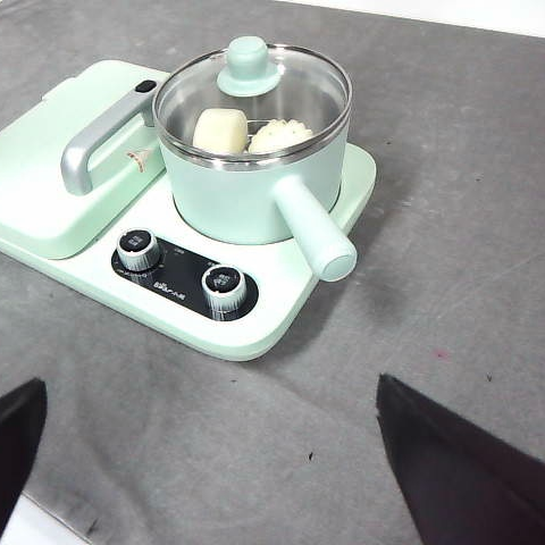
What forward distance along the gripper's pointing direction separates the fingertips from the ridged shell-like bun at pixel (281,135)? Measure in cm.
32.3 centimeters

Say which of the small mint-green cylindrical steamer and the smooth rounded-rectangular bun at pixel (221,130) is closer to the gripper's fingertips.
the small mint-green cylindrical steamer

In gripper terms, how much left/right and up/down until the tool tip points at the green knob? Measure in cm.
right 2.6 centimeters, then up 7.8 centimeters

In this wrist-cam shot, is the ridged shell-like bun at pixel (281,135) on the left or the right side of the fingers?
right

How far should the end effector advance along its axis to be level with the green knob? Measure in cm.
29.7 centimeters

